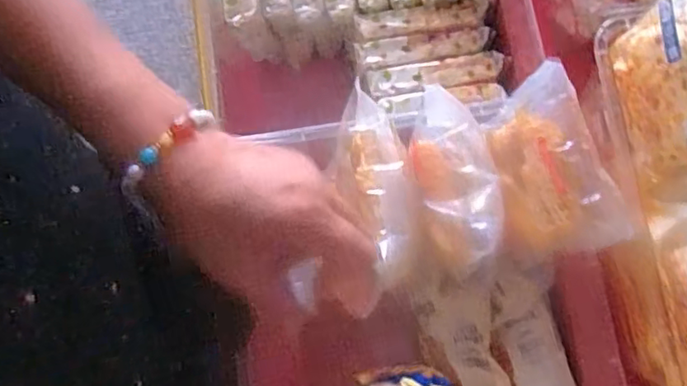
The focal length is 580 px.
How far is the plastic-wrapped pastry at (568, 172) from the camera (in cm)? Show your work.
Endpoints: (536, 68), (615, 245)
Physical size: about 15.6 cm
Size in pixels = sqrt((615 - 536)^2 + (245 - 68)^2) = 194 px
Distance = focal length * physical size / size in pixels = 580 * 15.6 / 194 = 46.6 cm
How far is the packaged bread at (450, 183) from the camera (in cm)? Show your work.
Endpoints: (429, 86), (472, 277)
Physical size: about 15.2 cm
Size in pixels = sqrt((472 - 429)^2 + (277 - 86)^2) = 196 px
Distance = focal length * physical size / size in pixels = 580 * 15.2 / 196 = 45.0 cm
